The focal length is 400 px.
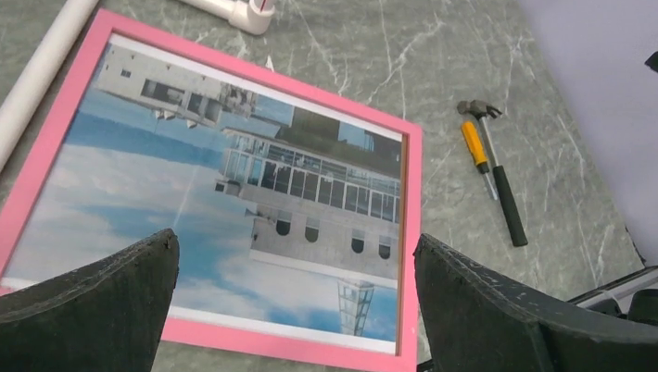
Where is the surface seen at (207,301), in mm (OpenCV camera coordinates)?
(-122, 116, 394)

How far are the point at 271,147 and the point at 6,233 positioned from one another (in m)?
0.28

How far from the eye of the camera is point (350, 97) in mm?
580

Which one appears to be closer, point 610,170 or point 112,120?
point 112,120

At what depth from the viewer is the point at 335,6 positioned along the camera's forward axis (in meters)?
0.63

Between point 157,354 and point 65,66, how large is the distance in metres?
0.32

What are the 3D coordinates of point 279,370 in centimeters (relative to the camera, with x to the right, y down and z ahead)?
(-5.1, 19.1, 40.6)

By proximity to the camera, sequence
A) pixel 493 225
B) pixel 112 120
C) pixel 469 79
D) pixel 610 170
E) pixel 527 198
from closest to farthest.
pixel 112 120
pixel 493 225
pixel 527 198
pixel 469 79
pixel 610 170

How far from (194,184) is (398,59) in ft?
1.30

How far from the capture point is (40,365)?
0.07m

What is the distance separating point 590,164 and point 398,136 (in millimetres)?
440

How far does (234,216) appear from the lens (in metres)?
0.44

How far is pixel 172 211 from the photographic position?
0.41 meters

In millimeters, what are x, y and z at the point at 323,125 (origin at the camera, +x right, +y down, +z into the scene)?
(-7, -79, 528)

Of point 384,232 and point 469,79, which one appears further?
point 469,79

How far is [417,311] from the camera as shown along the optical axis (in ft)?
1.56

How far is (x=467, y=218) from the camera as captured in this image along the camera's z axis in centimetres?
58.8

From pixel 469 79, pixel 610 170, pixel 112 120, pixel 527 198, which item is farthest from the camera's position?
pixel 610 170

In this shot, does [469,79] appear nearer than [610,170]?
Yes

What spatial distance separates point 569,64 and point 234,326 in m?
0.83

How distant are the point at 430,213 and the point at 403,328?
0.565 feet

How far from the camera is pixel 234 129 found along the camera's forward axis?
0.47m

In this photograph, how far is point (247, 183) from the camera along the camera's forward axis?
45.6 centimetres
